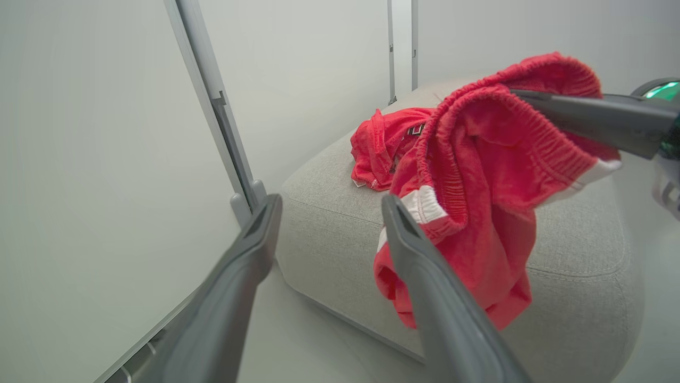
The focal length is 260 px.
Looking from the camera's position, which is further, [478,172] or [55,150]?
[55,150]

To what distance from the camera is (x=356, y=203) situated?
16.13 inches

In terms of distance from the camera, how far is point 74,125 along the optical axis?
41.1cm

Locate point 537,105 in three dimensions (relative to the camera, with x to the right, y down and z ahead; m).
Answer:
(0.103, -0.041, 0.133)

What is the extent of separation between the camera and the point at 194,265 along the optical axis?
0.640 m

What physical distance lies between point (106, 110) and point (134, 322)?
0.435 meters

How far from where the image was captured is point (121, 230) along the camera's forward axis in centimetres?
49.3

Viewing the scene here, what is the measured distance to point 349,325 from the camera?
0.596m

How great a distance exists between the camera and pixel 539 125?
0.393ft

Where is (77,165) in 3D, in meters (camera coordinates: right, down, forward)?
(-0.446, -0.032, 0.422)

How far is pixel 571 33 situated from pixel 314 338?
1249mm

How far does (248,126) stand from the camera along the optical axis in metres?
0.711

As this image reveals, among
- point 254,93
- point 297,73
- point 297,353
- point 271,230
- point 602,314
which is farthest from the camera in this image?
point 297,73

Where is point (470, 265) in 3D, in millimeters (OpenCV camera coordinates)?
(81, 51, 160)

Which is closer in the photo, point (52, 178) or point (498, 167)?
point (498, 167)

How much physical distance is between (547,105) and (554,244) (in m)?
0.229

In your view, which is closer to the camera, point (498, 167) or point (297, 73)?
point (498, 167)

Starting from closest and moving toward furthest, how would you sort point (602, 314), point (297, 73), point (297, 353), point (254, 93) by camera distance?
1. point (602, 314)
2. point (297, 353)
3. point (254, 93)
4. point (297, 73)

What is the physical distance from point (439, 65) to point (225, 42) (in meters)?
0.996

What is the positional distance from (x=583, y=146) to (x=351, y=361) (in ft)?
1.864

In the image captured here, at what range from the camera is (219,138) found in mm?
648

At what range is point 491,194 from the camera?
0.149 meters

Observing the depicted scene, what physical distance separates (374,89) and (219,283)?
1.322 metres
